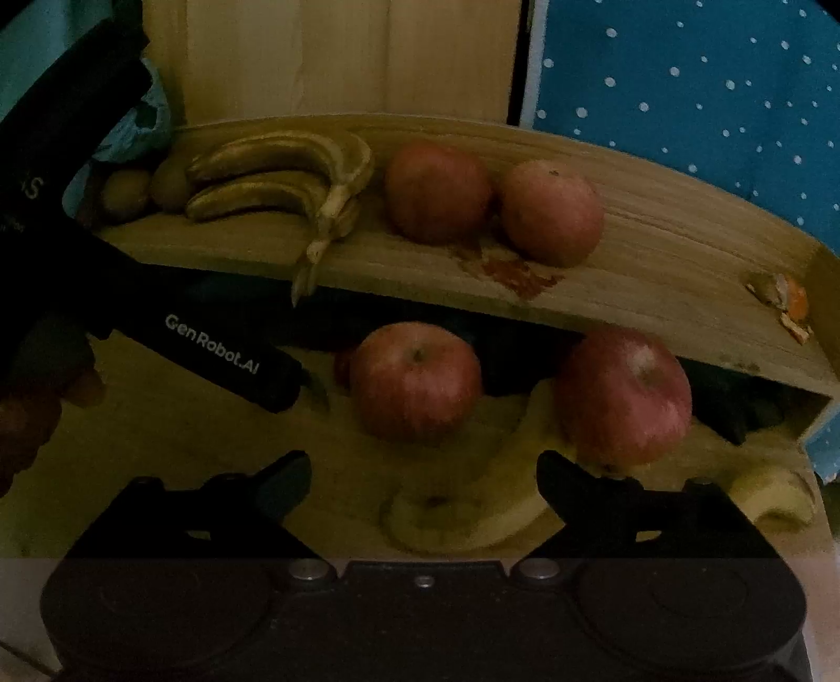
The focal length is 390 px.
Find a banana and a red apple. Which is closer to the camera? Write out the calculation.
Banana: pixel (503, 503), depth ≈ 15.9 cm
Red apple: pixel (415, 377), depth ≈ 18.0 cm
Comparison: 15.9 < 18.0
Closer: banana
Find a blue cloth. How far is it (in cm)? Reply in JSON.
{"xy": [657, 72], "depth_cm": 17.4}
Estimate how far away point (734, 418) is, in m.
0.211
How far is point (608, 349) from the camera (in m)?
0.162
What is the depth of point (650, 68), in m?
0.174
